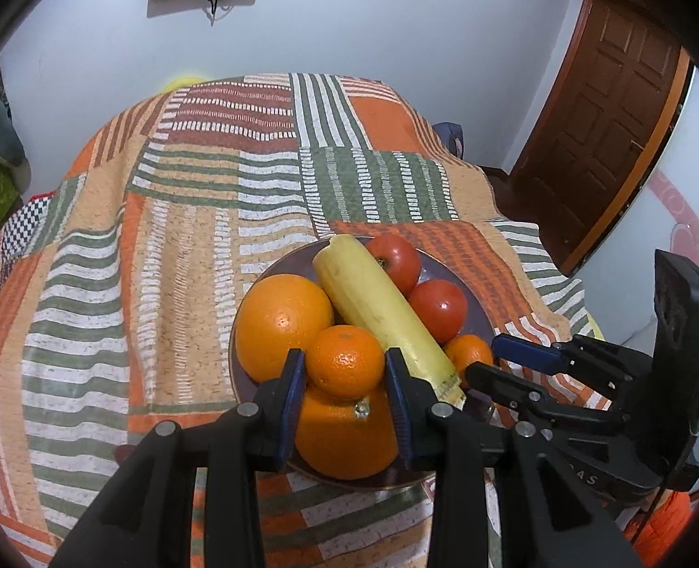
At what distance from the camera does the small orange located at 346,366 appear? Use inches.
4 in
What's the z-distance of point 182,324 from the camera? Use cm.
17 cm
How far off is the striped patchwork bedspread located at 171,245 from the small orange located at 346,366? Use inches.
7 in
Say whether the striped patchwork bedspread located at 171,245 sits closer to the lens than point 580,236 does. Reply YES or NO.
YES
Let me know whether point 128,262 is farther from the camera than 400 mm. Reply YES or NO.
NO
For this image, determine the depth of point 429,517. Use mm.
124 mm
